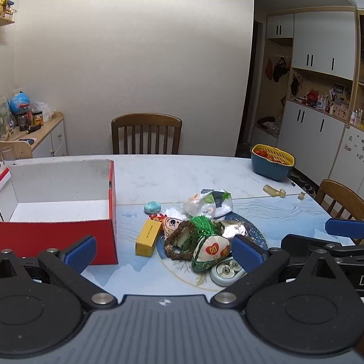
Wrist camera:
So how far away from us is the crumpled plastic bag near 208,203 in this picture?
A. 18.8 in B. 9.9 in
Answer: A
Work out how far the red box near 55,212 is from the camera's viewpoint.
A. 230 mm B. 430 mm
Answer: B
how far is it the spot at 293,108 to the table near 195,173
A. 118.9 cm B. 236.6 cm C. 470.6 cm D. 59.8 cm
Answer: B
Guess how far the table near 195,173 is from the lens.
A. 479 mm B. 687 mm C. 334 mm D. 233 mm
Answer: B
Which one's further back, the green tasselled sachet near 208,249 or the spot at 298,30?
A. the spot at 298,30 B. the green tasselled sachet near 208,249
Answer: A
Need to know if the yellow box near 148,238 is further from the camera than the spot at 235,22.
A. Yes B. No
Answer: B
